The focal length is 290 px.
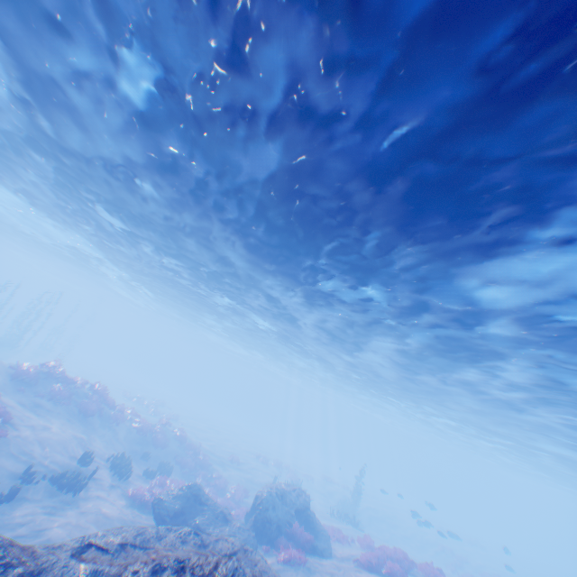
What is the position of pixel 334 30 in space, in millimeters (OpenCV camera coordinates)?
(819, -4648, 5191)

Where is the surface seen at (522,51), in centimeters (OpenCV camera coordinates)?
(364, -368, 449)

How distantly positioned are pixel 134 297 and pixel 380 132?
1987 inches

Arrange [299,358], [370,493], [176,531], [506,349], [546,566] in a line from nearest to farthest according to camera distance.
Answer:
[176,531], [506,349], [299,358], [370,493], [546,566]

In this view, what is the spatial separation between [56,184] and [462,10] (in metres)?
20.9

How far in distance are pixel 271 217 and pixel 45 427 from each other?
637 inches

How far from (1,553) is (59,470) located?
12411 mm

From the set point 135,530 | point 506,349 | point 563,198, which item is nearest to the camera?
point 563,198

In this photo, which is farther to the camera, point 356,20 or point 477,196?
point 477,196

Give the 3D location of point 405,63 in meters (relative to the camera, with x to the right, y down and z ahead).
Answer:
(2.11, -4.07, 5.21)

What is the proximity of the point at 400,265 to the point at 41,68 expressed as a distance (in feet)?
43.9

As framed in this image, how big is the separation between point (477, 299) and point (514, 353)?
507 cm

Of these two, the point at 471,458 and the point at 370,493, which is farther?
the point at 471,458

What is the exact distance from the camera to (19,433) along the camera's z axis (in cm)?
1368

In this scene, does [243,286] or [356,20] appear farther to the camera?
[243,286]

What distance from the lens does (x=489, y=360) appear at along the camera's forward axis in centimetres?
1513

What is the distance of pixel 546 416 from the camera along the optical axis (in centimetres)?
1962

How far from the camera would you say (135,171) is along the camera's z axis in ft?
40.2

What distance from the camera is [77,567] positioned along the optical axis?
4625 mm

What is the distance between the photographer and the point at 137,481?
16.5 metres

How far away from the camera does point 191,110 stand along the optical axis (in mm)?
8117

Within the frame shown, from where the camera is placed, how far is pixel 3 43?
8.69 m

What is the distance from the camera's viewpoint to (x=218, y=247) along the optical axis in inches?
628
